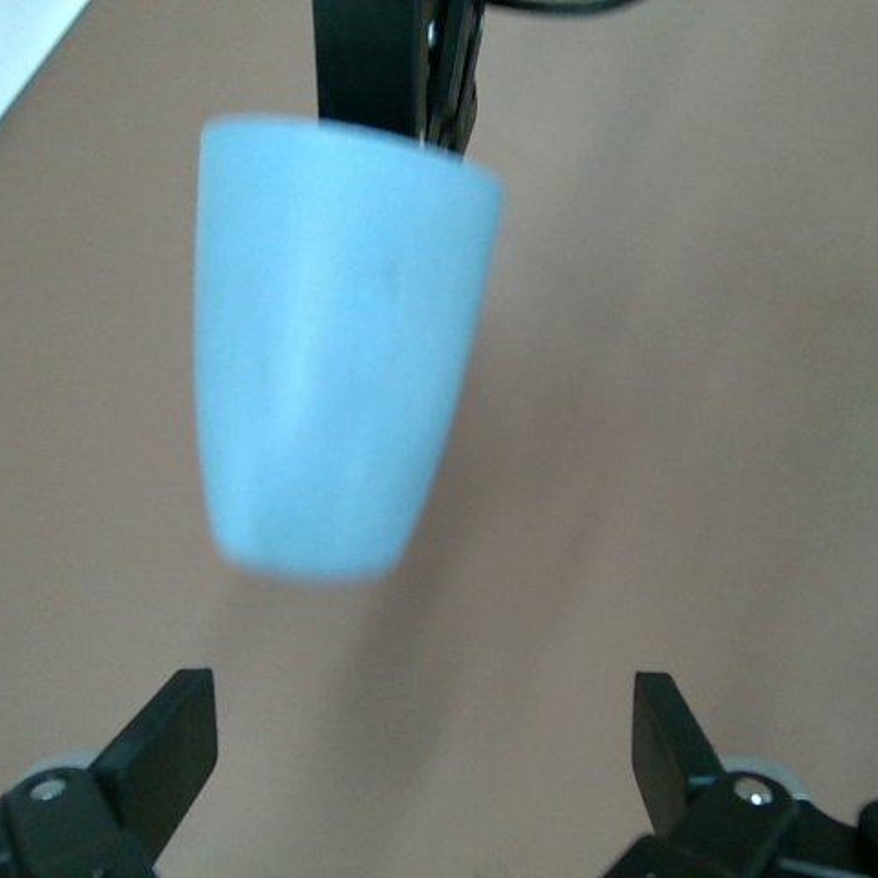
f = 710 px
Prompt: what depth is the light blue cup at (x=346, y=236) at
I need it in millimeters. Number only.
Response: 141

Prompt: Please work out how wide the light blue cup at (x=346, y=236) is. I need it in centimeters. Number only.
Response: 6.1

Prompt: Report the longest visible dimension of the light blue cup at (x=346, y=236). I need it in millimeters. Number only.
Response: 96

